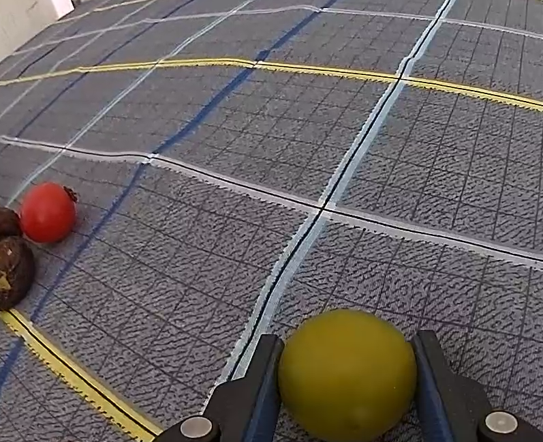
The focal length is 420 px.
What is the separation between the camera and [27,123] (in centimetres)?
34.0

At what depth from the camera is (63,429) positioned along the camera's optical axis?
13.1cm

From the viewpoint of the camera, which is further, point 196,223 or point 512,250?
point 196,223

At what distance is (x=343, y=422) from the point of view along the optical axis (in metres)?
0.092

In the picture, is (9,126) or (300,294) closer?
(300,294)

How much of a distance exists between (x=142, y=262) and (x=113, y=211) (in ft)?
0.150

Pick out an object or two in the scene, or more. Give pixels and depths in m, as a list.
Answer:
- cloth (486,157): 0.169 m
- yellow-green fruit (347,376): 0.093 m

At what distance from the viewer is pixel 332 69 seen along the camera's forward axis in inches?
9.96

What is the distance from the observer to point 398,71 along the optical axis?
0.235m

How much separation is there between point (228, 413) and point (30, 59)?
2.148 ft

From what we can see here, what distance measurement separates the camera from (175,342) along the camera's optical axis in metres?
0.146

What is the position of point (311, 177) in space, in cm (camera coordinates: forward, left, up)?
(18.6, -1.8, 1.9)

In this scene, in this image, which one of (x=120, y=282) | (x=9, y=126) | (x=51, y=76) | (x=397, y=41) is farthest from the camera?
(x=51, y=76)

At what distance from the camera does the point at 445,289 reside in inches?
5.17

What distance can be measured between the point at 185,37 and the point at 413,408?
1.195 ft

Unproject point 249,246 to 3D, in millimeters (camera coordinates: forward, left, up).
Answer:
(167, 9, -10)

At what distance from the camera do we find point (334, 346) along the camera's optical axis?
0.098 m

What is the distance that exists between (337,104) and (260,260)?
0.354ft
